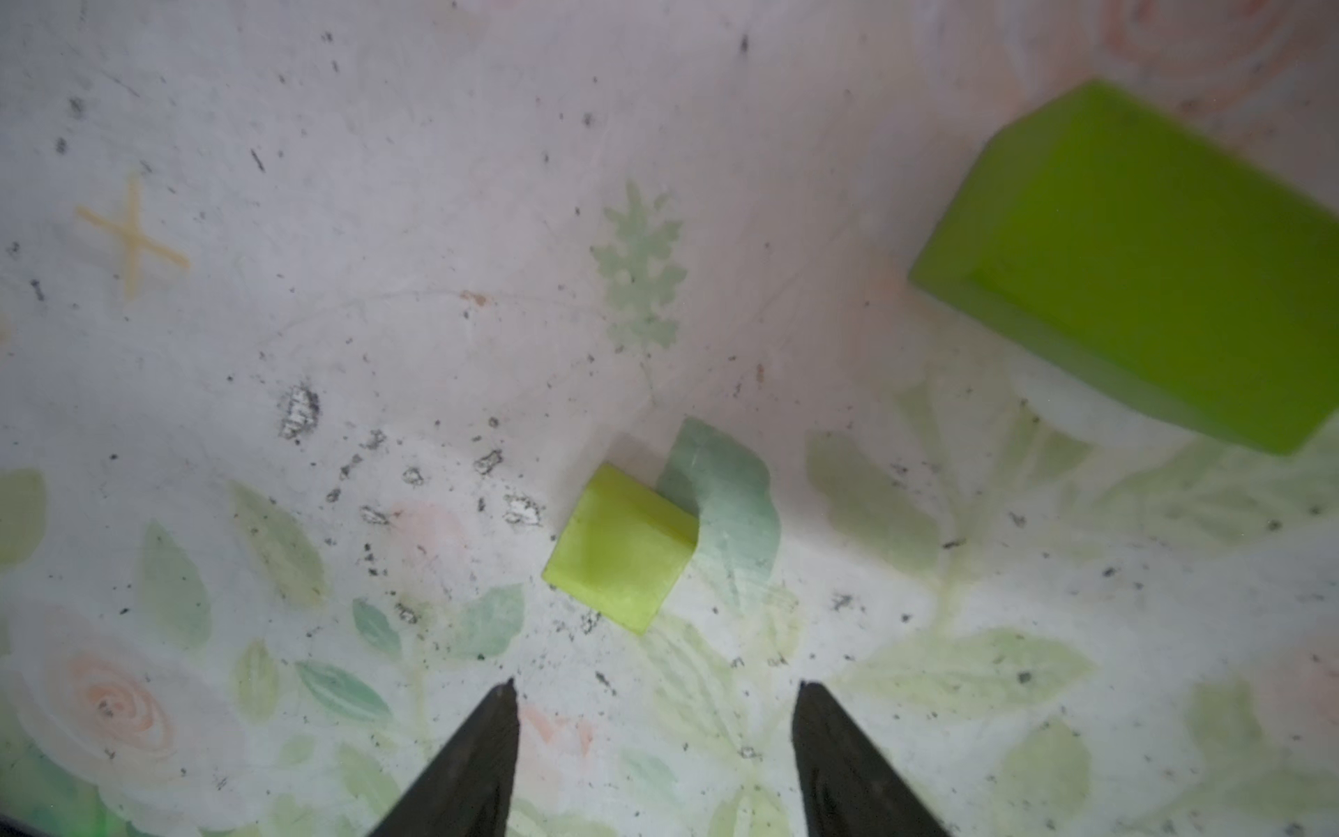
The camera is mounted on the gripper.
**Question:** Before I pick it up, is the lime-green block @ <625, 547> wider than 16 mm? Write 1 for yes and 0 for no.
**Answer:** 1

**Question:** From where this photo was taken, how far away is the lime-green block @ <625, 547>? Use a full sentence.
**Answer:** The lime-green block @ <625, 547> lies at roughly 114 mm from the camera.

